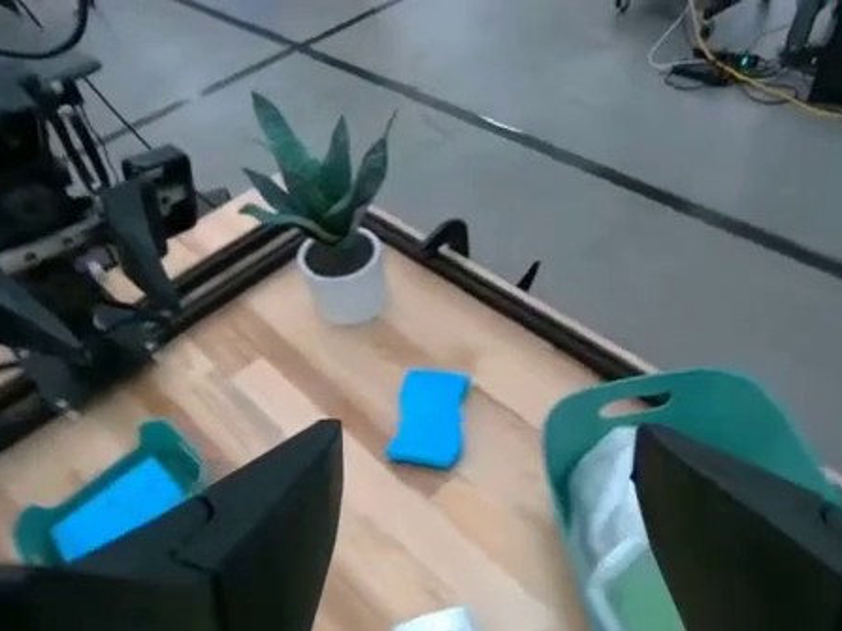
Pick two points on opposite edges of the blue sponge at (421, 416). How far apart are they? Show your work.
Actual span ≈ 6.1 cm
Edge pixels: (400, 413), (459, 422)
Apparent span = √((459 − 400)² + (422 − 413)²) = 60 px
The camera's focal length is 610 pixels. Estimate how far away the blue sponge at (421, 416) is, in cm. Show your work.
Distance from the camera = focal length × actual span / apparent span = 610 × 6.1 / 60 = 62.0 cm
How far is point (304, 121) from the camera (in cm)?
284.2
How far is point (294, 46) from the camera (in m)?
3.388
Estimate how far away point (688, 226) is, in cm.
213.7
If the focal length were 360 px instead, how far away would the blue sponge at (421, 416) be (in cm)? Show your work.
Distance from the camera = focal length × actual span / apparent span = 360 × 6.1 / 60 = 36.6 cm
